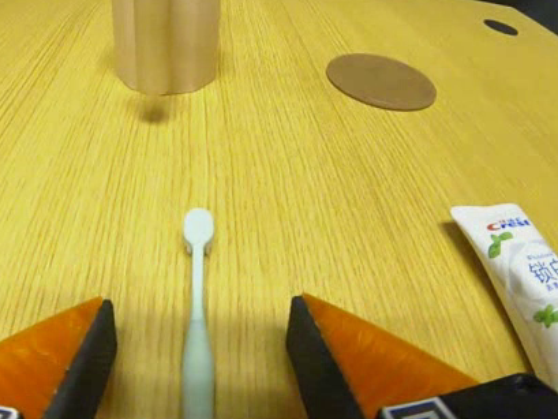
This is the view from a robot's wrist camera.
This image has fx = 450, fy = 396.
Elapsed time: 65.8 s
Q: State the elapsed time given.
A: The elapsed time is 65.8 s.
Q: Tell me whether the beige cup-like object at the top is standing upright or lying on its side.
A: It is standing upright.
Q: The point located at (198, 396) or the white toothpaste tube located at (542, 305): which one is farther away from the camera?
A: The white toothpaste tube
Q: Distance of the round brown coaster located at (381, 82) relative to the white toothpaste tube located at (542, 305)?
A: Approximately 22.3 cm
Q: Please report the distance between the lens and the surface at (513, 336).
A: Approximately 18.0 cm
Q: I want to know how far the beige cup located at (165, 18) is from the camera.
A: Approximately 20.4 cm
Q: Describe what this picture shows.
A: A gripper with orange and black fingers is over a wood-grain table holding a slim pale green stick-like item, a beige cup-like container, a flat round brown disc and a white Crest toothpaste tube.
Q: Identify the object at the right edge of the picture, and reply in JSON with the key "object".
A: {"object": "toothpaste tube"}
